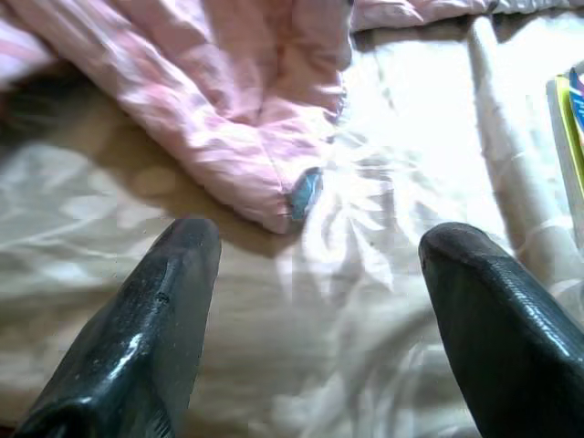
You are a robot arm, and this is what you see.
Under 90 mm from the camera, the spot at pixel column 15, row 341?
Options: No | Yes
No
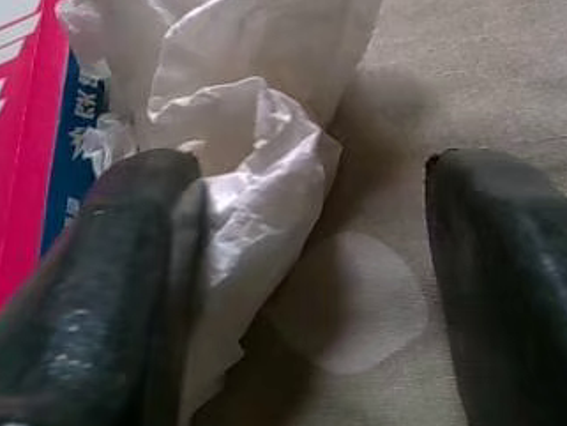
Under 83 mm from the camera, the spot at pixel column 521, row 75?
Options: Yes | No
No
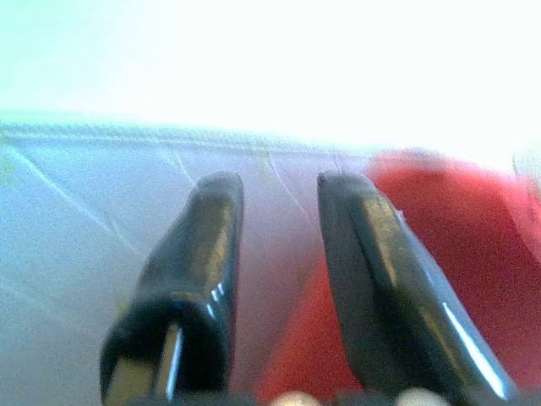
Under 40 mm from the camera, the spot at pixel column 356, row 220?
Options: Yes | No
No
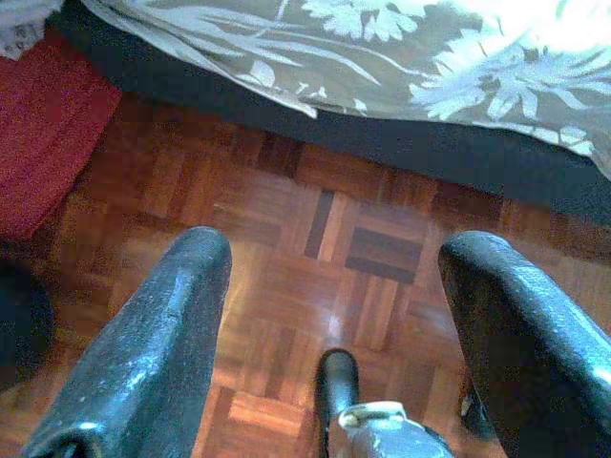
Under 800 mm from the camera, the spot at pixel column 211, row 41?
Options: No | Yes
Yes
